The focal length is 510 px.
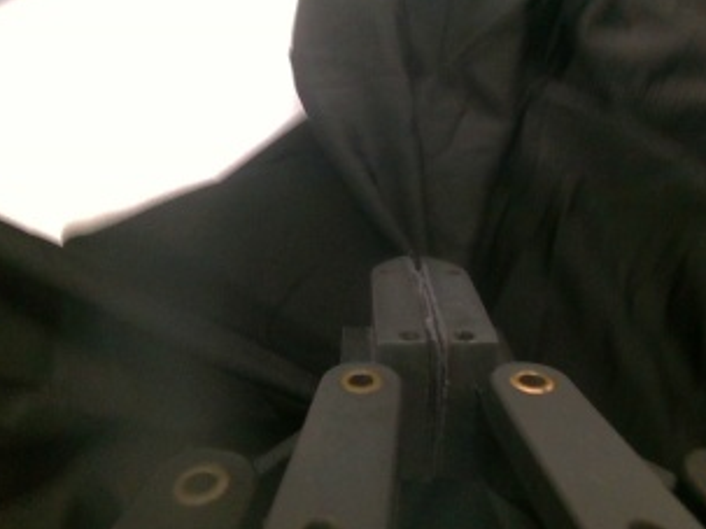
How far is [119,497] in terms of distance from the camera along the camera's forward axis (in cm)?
11.1

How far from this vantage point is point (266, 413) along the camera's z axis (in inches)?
5.04

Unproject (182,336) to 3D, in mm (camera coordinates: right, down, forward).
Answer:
(-46, 20, 139)

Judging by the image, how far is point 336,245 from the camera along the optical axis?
165 mm

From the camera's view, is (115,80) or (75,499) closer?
(75,499)

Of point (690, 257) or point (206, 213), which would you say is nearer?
point (690, 257)

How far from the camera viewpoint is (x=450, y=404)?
0.259 ft

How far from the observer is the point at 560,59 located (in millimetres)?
200

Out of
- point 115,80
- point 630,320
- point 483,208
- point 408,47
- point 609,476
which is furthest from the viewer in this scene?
point 115,80

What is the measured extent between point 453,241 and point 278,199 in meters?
0.061

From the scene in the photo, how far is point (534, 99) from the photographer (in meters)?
0.191

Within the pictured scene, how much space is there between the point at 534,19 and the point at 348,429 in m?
0.205

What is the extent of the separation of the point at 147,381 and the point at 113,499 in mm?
31

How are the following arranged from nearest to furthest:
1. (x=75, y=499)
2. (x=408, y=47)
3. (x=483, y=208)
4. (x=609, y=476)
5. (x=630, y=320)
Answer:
(x=609, y=476) → (x=75, y=499) → (x=630, y=320) → (x=483, y=208) → (x=408, y=47)

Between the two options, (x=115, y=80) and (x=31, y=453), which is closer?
(x=31, y=453)

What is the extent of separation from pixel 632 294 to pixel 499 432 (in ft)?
0.313

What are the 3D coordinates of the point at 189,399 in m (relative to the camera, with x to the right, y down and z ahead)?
(-0.042, 0.035, 0.130)

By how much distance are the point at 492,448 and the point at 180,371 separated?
0.092 meters

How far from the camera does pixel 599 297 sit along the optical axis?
14.0 cm

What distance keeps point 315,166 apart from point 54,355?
0.099m

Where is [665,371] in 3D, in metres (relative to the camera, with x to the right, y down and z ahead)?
(0.078, 0.027, 0.123)

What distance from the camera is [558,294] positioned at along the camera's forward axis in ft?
0.473

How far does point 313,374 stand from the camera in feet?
0.441
